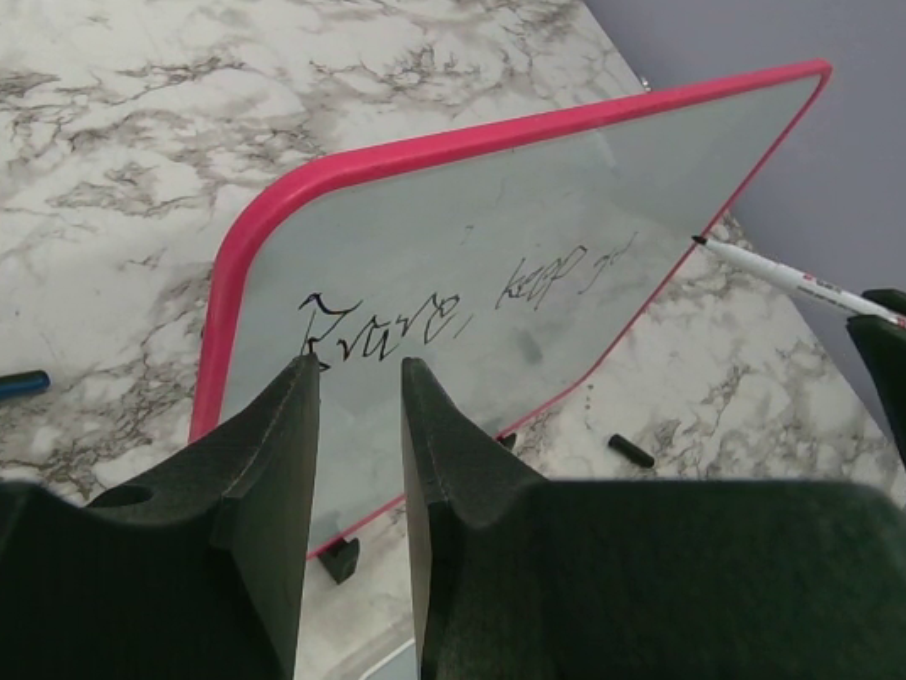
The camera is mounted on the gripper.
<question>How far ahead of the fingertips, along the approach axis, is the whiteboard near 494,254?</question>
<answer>2.9 inches</answer>
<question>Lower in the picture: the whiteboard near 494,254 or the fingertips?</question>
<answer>the fingertips</answer>
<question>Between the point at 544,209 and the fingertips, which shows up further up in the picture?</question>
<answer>the point at 544,209</answer>
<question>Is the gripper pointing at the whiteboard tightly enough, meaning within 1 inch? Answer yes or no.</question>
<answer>no</answer>
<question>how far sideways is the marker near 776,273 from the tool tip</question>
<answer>right by 6.7 inches</answer>
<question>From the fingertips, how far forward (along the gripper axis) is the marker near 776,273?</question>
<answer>4.0 inches</answer>
